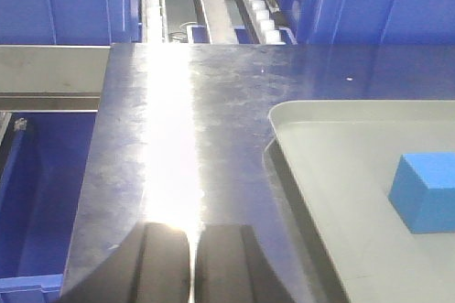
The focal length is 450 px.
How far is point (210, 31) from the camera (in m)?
0.59
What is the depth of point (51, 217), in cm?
103.8
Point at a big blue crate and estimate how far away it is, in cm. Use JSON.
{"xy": [18, 266], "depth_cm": 91.7}
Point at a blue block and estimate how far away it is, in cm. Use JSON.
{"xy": [438, 191], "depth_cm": 25.4}
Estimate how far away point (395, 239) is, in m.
0.27
